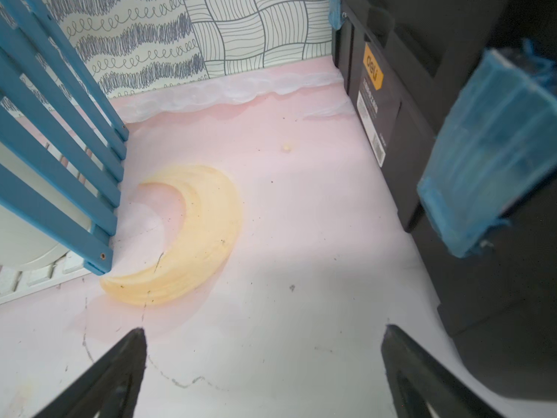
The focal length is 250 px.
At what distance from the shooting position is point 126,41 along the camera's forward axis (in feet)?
1.216

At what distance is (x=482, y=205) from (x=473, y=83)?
0.045 metres

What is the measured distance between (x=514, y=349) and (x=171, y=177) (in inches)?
11.41

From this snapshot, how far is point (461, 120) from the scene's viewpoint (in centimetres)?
11.1

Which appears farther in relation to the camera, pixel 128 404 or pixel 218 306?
pixel 218 306

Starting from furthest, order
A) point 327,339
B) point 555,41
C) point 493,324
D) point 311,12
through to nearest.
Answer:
point 311,12
point 327,339
point 493,324
point 555,41

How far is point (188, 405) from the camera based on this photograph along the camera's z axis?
0.162m

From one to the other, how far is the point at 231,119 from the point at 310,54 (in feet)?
0.656

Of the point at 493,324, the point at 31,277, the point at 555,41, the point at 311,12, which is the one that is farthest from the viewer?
the point at 311,12

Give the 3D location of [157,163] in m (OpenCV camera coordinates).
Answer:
(-0.148, -0.052, 0.293)

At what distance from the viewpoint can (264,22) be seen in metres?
0.376

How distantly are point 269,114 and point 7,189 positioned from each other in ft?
0.856

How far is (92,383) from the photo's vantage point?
6.6cm

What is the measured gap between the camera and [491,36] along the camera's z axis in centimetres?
9.6

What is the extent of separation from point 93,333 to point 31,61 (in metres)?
0.214

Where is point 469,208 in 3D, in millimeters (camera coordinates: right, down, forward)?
(81, 0, 113)

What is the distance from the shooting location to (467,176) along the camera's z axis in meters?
0.112

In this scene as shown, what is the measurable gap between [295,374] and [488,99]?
168mm

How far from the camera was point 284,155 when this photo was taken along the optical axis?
27.7 cm

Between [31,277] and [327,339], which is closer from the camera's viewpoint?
[327,339]

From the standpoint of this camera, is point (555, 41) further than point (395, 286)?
No

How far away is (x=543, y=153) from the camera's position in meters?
0.081

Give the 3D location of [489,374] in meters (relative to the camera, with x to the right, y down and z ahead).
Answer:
(0.109, 0.080, 0.141)
